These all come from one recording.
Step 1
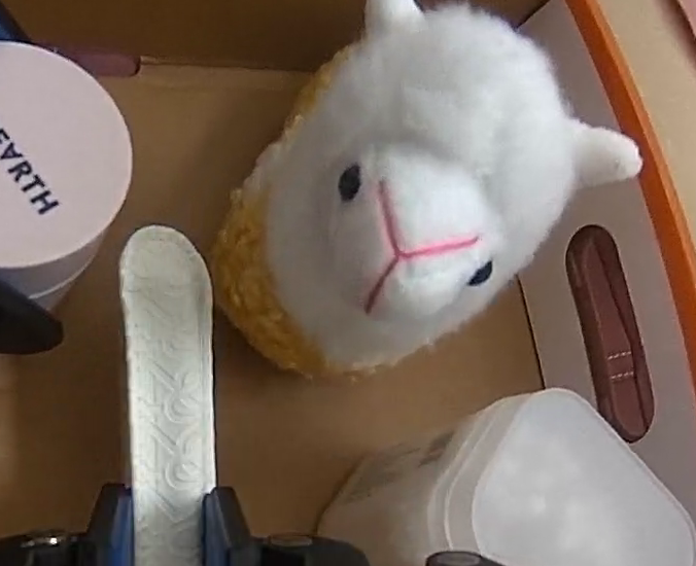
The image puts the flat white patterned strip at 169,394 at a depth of 146 mm.
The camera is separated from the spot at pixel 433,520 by 151 mm.
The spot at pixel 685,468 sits 201 mm from the camera.
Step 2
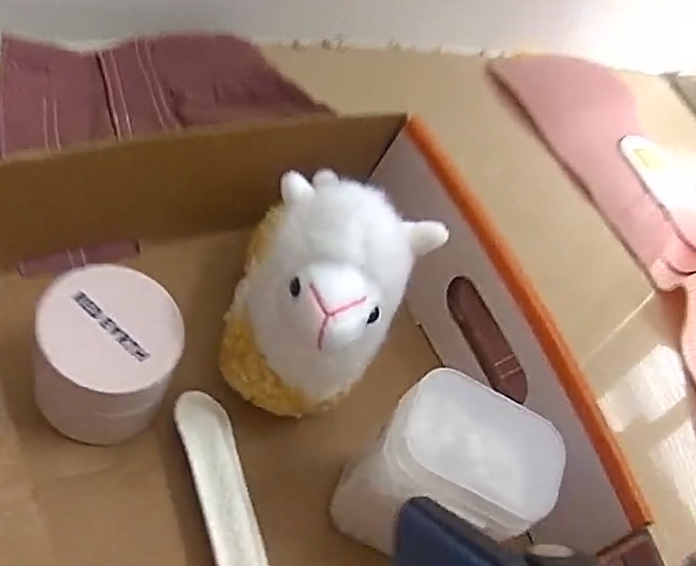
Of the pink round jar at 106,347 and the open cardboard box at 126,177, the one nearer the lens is the pink round jar.
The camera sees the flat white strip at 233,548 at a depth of 297 mm.
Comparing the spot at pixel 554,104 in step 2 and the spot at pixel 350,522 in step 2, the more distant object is the spot at pixel 554,104 in step 2.
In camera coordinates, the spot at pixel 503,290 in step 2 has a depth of 358 mm.
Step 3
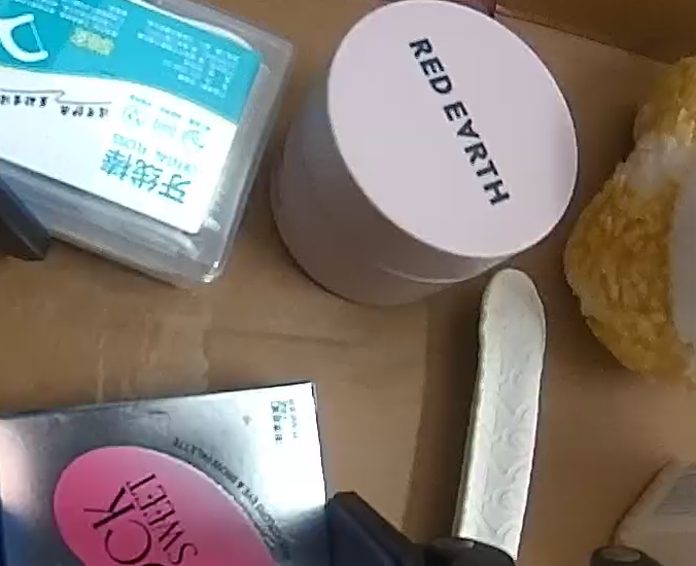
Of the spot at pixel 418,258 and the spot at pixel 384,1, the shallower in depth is the spot at pixel 418,258.
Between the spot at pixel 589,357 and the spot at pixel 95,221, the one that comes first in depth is the spot at pixel 95,221.
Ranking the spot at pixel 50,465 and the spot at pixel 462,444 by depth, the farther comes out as the spot at pixel 462,444.
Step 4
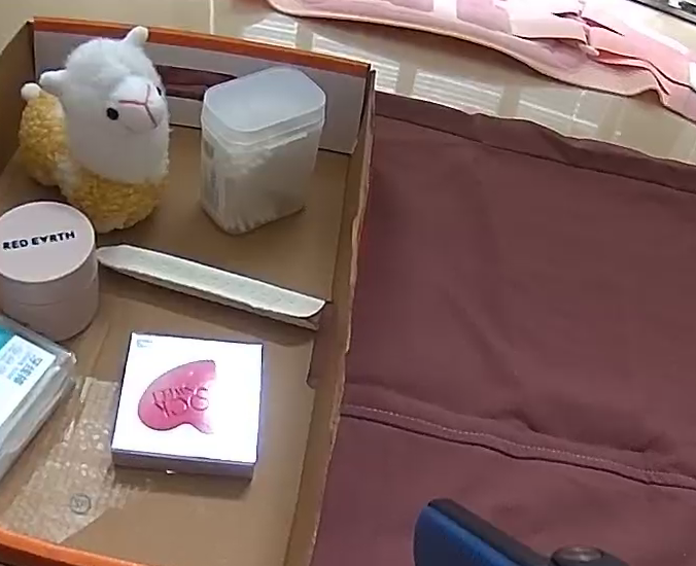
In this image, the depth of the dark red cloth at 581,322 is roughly 451 mm.
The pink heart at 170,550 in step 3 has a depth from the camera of 128 mm.
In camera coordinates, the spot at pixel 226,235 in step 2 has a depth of 400 mm.
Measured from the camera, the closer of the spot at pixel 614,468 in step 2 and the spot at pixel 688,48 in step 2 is the spot at pixel 614,468 in step 2.
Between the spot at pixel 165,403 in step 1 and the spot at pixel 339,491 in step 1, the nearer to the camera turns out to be the spot at pixel 165,403 in step 1.
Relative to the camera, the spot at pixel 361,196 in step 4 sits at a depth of 395 mm.
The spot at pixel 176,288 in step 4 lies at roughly 403 mm from the camera.
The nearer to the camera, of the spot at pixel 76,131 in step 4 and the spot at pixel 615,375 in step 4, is the spot at pixel 76,131 in step 4.
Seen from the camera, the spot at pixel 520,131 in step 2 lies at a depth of 575 mm.
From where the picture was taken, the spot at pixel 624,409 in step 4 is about 414 mm away.
